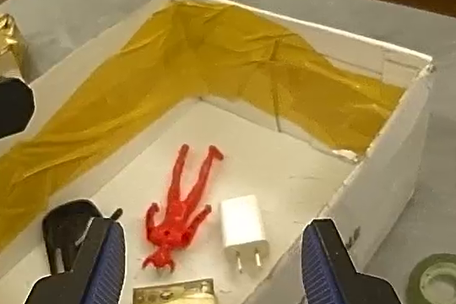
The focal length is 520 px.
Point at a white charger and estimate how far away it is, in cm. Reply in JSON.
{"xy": [244, 230], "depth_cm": 34.2}
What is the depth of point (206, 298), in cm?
30.3
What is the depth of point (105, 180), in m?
0.43
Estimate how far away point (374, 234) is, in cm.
30.3
